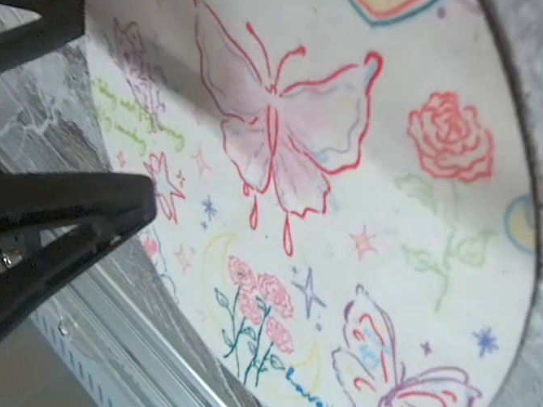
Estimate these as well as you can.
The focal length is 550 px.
[INFO] nearer the camera, the surface at [367, 299] or the surface at [249, 199]: the surface at [367, 299]
[INFO] the surface at [212, 217] camera depth: 196 millimetres
[INFO] 3D distance between the surface at [121, 278] and the surface at [266, 380]: 100 millimetres
[INFO] the surface at [121, 278] depth: 281 millimetres
[INFO] the surface at [266, 380] vs the surface at [222, 405] closest: the surface at [266, 380]
[INFO] d(the surface at [367, 299], the surface at [249, 199]): 48 millimetres
[INFO] distance from camera to the surface at [224, 67]: 158 millimetres
